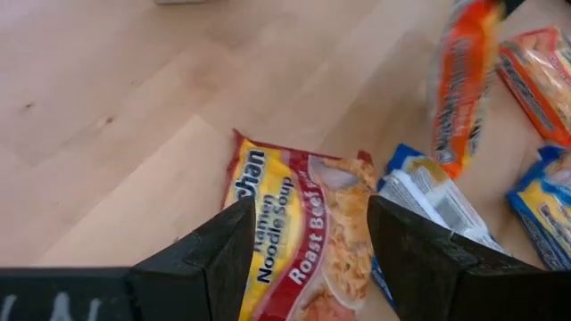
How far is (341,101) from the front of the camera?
26.7 cm

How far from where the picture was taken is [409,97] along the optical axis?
291 millimetres

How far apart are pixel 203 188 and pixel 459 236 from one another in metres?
0.17

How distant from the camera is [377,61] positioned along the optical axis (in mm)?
296

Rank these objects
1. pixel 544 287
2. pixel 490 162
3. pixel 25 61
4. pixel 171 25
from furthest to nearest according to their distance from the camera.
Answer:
1. pixel 490 162
2. pixel 171 25
3. pixel 25 61
4. pixel 544 287

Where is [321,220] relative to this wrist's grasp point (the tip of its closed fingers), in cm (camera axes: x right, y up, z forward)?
(1.1, -1.8, 7.5)

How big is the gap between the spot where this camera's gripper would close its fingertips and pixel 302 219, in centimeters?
7.5

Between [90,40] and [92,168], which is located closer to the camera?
[92,168]

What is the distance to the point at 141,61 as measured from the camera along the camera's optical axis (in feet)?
0.74

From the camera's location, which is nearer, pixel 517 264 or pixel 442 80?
pixel 517 264

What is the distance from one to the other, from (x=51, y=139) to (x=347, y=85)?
0.24 metres

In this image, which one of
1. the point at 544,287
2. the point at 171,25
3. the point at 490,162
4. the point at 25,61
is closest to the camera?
the point at 544,287

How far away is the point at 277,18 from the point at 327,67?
6.8 cm

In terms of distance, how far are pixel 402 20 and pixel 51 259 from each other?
38.4 cm

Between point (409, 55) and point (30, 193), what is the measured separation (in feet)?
1.15

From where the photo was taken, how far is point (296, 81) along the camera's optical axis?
0.26 metres

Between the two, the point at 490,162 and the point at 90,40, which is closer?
the point at 90,40

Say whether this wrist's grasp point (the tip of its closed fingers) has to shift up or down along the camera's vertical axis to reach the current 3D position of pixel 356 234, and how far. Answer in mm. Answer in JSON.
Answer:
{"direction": "down", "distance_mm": 27}

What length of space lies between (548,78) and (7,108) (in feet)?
1.63

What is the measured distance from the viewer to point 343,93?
27.1cm

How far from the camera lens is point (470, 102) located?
18.6cm

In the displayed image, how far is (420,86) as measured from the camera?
300 millimetres

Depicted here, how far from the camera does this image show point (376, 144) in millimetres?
262

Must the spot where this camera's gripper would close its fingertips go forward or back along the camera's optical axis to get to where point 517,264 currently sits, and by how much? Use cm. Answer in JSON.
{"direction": "back", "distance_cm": 4.9}

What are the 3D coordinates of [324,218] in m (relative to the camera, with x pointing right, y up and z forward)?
(0.023, -0.035, 0.186)

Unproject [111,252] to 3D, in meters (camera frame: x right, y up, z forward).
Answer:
(-0.111, -0.057, 0.181)

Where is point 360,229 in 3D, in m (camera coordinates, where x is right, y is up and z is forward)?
(0.047, -0.043, 0.188)
